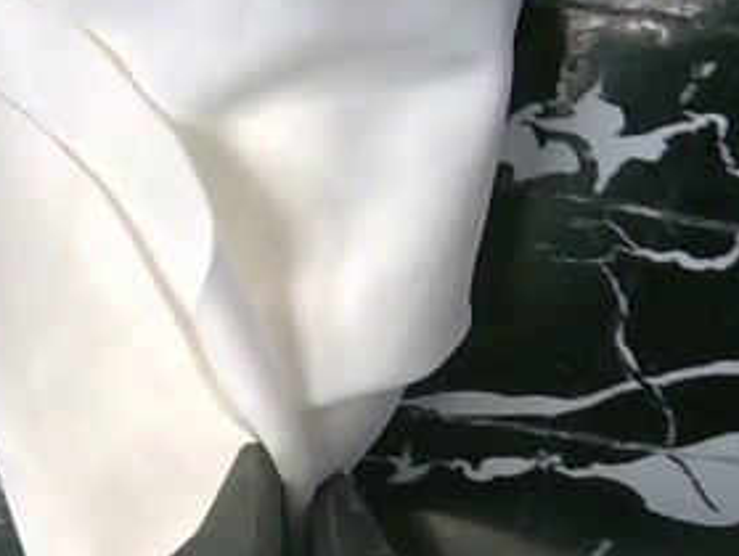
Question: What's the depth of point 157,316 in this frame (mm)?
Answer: It's about 147 mm away.

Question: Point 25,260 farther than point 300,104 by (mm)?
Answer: Something like 25 mm.

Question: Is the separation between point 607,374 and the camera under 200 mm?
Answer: yes

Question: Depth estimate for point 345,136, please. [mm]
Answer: I'd estimate 127 mm.

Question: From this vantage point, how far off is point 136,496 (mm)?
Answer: Somewhere near 159 mm.

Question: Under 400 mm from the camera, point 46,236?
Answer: yes

